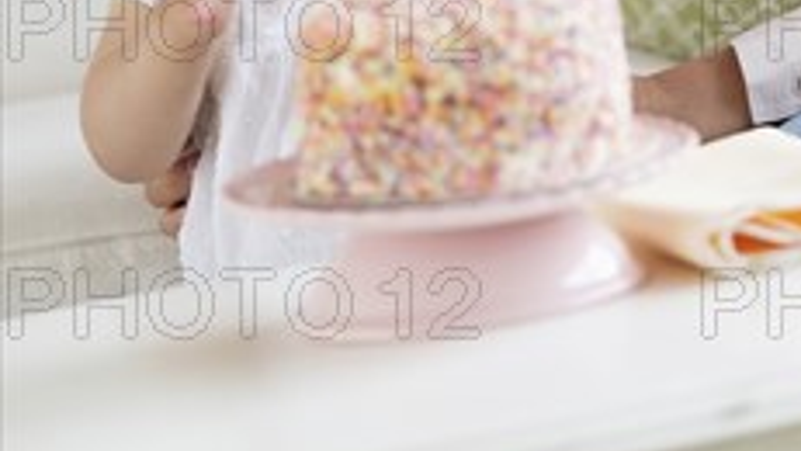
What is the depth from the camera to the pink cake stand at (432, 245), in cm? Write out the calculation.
Edge pixels: (230, 195), (696, 141)
Physical size parallel to the image plane ≈ 21.2 cm
Apparent size = √((696 − 230)² + (195 − 141)²) = 469 px
Focal length ≈ 5200 px
Depth = focal length × physical size / apparent size = 5200 × 21.2 / 469 = 235.1 cm
